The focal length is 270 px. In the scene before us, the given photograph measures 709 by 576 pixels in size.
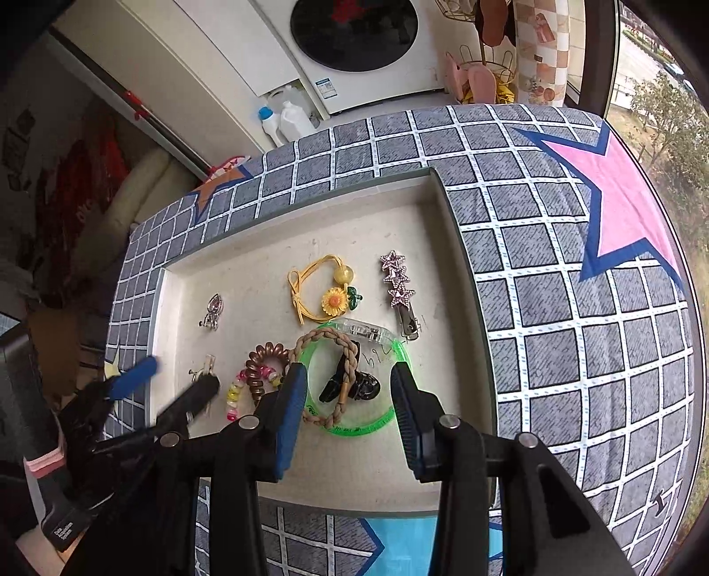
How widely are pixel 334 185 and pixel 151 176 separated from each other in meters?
1.126

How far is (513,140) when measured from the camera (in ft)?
0.591

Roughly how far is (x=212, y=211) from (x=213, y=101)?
32.24 inches

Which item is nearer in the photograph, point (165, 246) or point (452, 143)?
point (452, 143)

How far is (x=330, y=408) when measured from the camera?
16.9 cm

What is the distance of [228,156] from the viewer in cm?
96.8

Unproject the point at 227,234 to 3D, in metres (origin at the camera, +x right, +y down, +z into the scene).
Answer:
(-0.108, -0.062, 0.224)

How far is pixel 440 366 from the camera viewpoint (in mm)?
155

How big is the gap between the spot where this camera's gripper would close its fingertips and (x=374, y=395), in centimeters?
4.1

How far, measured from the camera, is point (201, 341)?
236 millimetres

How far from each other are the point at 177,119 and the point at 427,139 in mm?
1018

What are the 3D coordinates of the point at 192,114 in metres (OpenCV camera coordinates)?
(-0.581, -0.706, 0.716)

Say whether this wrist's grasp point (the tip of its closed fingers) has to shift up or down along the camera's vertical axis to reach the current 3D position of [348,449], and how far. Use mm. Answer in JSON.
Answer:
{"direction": "down", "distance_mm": 59}

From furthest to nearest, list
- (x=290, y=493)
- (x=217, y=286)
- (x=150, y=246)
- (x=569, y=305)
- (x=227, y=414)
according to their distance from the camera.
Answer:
(x=150, y=246) > (x=217, y=286) > (x=227, y=414) > (x=290, y=493) > (x=569, y=305)

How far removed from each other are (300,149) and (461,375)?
27.2 centimetres

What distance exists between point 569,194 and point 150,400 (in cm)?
42.1

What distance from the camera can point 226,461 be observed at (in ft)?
0.194

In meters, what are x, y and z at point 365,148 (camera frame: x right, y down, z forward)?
(0.018, -0.150, 0.235)

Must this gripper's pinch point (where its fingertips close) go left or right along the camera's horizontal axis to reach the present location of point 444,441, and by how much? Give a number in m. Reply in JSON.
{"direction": "right", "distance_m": 0.028}

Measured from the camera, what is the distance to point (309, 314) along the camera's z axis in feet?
0.629

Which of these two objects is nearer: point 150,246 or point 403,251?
point 403,251

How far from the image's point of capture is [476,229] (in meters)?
0.175

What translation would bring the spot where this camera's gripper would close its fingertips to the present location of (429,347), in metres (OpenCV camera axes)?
(0.049, -0.009, 0.032)

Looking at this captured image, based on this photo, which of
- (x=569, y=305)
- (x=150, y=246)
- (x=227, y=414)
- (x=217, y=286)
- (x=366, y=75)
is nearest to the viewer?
(x=569, y=305)

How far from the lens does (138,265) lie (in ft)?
1.167

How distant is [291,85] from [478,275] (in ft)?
4.350

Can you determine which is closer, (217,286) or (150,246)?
(217,286)
